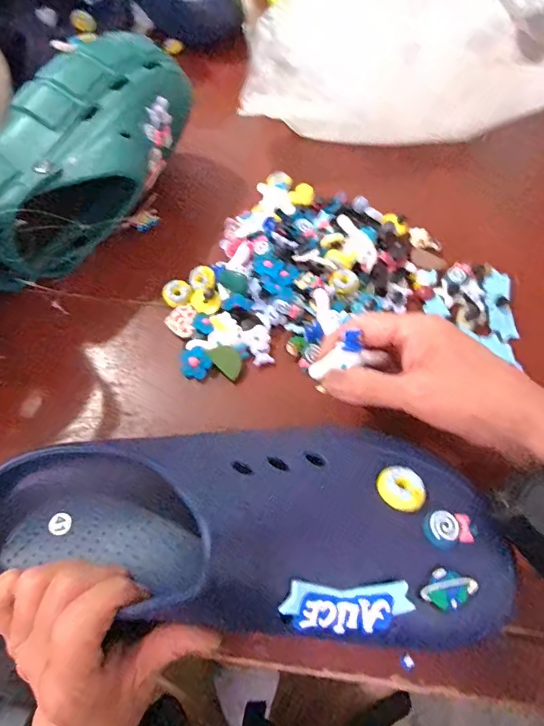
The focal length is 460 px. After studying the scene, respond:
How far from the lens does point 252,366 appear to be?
358 mm

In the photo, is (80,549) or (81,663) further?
(80,549)

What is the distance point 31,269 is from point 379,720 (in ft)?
1.836

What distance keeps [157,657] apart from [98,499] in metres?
0.103

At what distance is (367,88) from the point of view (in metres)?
0.452

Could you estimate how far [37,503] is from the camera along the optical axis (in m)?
0.287

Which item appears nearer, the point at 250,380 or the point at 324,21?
the point at 250,380

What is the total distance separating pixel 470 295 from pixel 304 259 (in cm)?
14.0

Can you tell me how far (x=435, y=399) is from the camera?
25.2cm

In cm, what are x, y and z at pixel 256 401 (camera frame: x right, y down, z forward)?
(-1.2, 3.0, 35.4)

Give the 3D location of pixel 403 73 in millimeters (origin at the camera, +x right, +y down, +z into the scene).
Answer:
(130, -284, 445)

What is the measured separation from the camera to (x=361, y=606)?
20.8cm

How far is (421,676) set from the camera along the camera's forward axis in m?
0.253

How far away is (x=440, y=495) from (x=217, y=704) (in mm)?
386

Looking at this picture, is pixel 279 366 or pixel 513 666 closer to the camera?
pixel 513 666

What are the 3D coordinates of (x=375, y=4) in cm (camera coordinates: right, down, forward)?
(9.8, -33.8, 42.6)

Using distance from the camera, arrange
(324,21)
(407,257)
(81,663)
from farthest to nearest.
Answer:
1. (324,21)
2. (407,257)
3. (81,663)

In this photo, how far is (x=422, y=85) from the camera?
0.447 metres

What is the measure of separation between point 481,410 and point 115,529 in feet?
0.738

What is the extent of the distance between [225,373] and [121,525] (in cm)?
12.8

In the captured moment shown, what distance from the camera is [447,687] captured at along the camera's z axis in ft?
0.810

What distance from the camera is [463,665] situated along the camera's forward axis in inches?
10.06

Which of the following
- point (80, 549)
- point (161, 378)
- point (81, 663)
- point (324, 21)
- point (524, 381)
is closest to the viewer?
point (81, 663)
